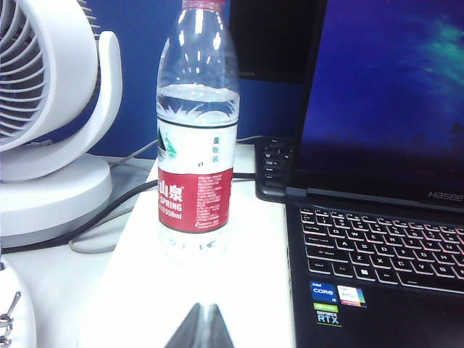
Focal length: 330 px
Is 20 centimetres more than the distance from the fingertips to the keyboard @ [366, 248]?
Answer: no
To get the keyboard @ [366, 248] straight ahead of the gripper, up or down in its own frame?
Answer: down
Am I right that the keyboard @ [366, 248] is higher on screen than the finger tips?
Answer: yes
